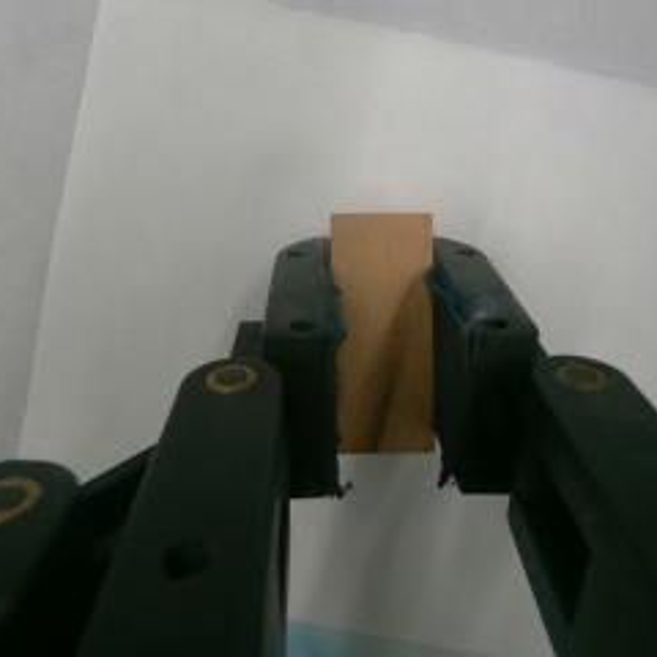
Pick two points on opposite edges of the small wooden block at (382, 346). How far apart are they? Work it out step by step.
True span ≈ 3.9 cm
Endpoints: (381, 214), (384, 449)
Apparent span = √((384 - 381)² + (449 - 214)²) = 235 px
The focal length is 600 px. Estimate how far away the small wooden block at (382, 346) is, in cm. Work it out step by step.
Depth = focal length · true span / apparent span = 600 · 3.9 / 235 = 10.0 cm
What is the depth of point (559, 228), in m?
0.109
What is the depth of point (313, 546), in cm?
11.2
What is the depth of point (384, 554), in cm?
11.2
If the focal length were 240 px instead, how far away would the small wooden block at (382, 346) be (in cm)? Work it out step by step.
Depth = focal length · true span / apparent span = 240 · 3.9 / 235 = 4.0 cm
